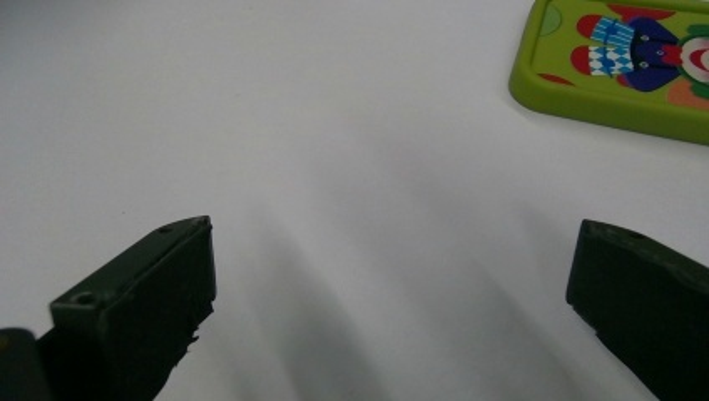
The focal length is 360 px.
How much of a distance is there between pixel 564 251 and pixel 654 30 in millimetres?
115

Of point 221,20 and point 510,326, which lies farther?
point 221,20

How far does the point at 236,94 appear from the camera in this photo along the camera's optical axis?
17.9cm

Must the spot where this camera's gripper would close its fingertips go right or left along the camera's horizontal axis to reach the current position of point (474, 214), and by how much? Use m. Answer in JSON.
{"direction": "right", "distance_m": 0.035}

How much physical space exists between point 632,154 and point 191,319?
159mm

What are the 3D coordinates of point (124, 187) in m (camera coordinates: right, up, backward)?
(-0.100, 0.005, -0.157)

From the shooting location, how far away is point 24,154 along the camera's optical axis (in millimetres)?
175

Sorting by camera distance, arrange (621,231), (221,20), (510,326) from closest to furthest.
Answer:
(621,231) < (510,326) < (221,20)

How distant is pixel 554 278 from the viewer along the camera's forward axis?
11.7cm

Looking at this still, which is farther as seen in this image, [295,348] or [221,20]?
[221,20]

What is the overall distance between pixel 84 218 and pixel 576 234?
191 mm

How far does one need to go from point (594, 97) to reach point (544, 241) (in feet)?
0.207

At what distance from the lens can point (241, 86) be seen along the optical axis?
182 millimetres

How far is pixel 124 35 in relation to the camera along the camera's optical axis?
0.218 metres

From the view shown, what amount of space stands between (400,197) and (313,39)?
0.363 ft

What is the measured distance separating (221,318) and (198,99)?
11.2 centimetres

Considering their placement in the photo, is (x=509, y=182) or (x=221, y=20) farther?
(x=221, y=20)

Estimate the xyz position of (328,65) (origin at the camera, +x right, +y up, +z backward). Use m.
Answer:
(-0.013, 0.068, -0.182)

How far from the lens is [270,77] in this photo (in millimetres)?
183

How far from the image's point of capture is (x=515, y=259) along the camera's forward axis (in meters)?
0.122

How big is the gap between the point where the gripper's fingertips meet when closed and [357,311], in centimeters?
3.1

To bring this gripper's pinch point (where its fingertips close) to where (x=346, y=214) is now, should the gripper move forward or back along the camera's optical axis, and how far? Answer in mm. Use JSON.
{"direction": "forward", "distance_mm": 25}

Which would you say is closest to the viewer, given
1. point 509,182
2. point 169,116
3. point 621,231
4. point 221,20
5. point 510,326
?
point 621,231

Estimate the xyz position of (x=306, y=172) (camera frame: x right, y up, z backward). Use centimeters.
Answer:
(-1.9, 1.1, -15.0)

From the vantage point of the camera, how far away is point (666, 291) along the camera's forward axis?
6.3cm

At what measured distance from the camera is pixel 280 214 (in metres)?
0.141

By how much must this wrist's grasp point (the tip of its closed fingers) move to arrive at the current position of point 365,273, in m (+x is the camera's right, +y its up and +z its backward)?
(-0.005, -0.018, -0.013)
